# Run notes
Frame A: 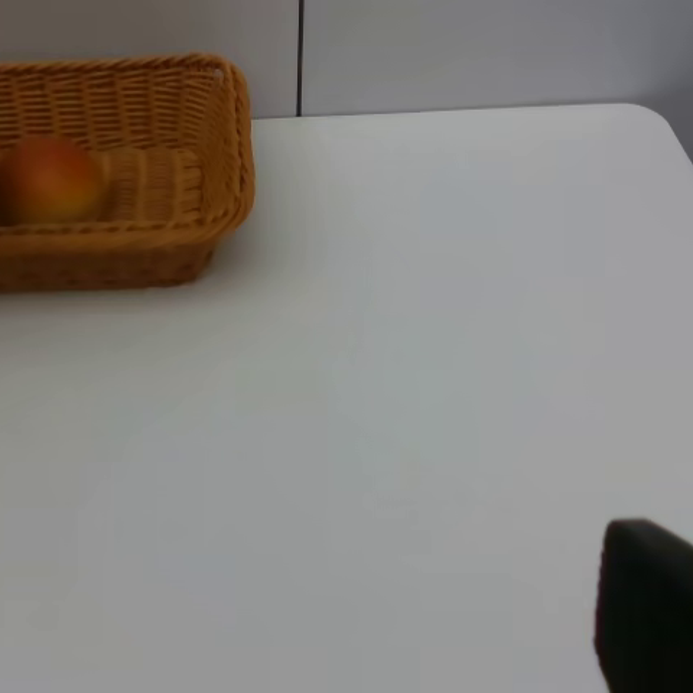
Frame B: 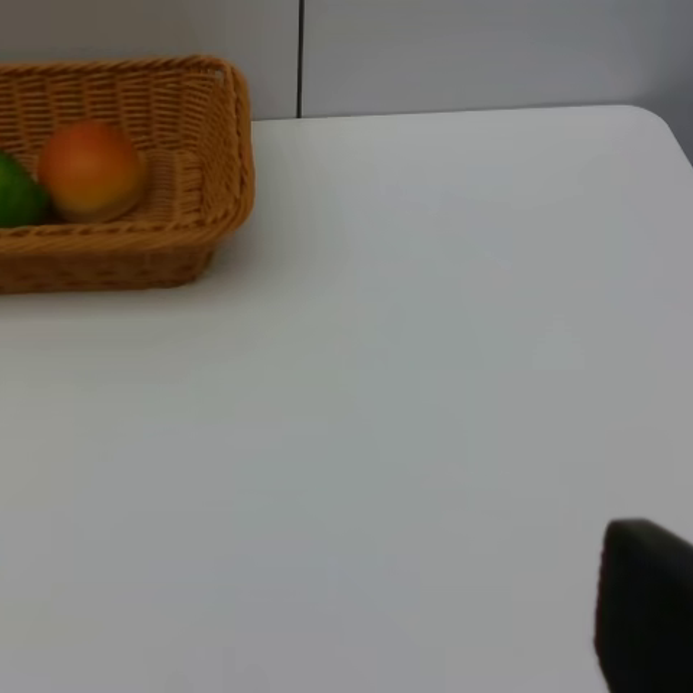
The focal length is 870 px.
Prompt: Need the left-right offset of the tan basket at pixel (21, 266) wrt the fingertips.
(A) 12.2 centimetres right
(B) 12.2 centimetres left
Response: (B)

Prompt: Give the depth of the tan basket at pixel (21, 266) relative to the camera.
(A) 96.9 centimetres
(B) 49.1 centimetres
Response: (B)

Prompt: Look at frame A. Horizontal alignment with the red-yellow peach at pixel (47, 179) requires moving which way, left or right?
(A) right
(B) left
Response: (B)

